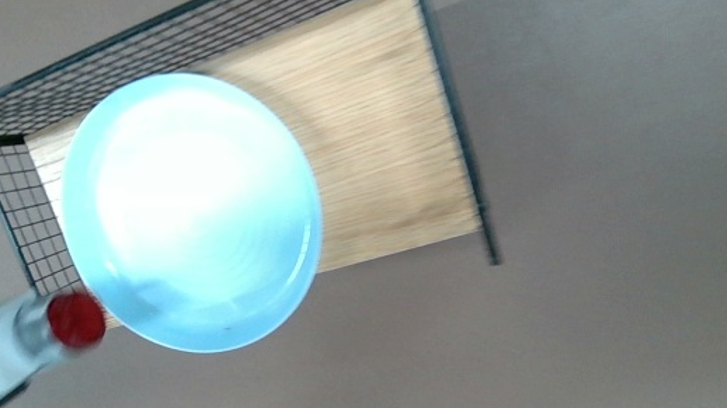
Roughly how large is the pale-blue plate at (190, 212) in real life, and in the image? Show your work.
True span ≈ 18.2 cm
Edges: (192, 75), (192, 351)
Apparent span = 351 - 75 = 276 px
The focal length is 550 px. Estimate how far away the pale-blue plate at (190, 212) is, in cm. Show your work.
Depth = focal length * true span / apparent span = 550 * 18.2 / 276 = 36.3 cm
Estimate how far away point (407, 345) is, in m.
0.530
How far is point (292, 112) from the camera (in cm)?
34.0
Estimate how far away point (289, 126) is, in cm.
34.3
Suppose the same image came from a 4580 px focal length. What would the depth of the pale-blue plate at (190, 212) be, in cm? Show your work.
Depth = focal length * true span / apparent span = 4580 * 18.2 / 276 = 302.0 cm
